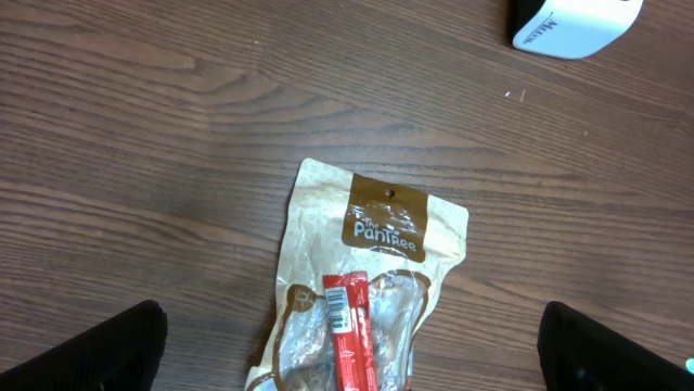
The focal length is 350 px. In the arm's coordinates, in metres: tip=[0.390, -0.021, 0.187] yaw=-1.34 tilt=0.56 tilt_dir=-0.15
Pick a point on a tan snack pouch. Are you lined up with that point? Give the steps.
Tan snack pouch: pixel (370, 226)
Where the gripper would land: (292, 255)
Offset right in the image ≈ 0.059 m
Offset up in the image ≈ 0.022 m
Image right, in the arm's axes = (cos(yaw), sin(yaw)) = (cos(-1.34), sin(-1.34)) = (0.229, -0.973)
Image up, in the arm's axes = (-sin(yaw), cos(yaw)) = (0.973, 0.229)
Move = offset right × image right + offset up × image up = 0.059 × (0.229, -0.973) + 0.022 × (0.973, 0.229) = (0.035, -0.052) m
Goal = tip + move = (0.390, -0.021) + (0.035, -0.052) = (0.425, -0.073) m
Distance to move = √(0.035² + (-0.052)²) = 0.063 m
Lined up (within 0.02 m)? 0.063 ≥ 0.02, so no
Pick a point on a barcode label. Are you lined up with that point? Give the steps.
Barcode label: pixel (336, 293)
Where the gripper would land: (292, 255)
Offset right in the image ≈ 0.031 m
Offset up in the image ≈ -0.028 m
Image right, in the arm's axes = (cos(yaw), sin(yaw)) = (cos(-1.34), sin(-1.34)) = (0.229, -0.973)
Image up, in the arm's axes = (-sin(yaw), cos(yaw)) = (0.973, 0.229)
Move = offset right × image right + offset up × image up = 0.031 × (0.229, -0.973) + (-0.028) × (0.973, 0.229) = (-0.020, -0.037) m
Goal = tip + move = (0.390, -0.021) + (-0.020, -0.037) = (0.370, -0.058) m
Distance to move = √((-0.020)² + (-0.037)²) = 0.042 m
Lined up (within 0.02 m)? 0.042 ≥ 0.02, so no
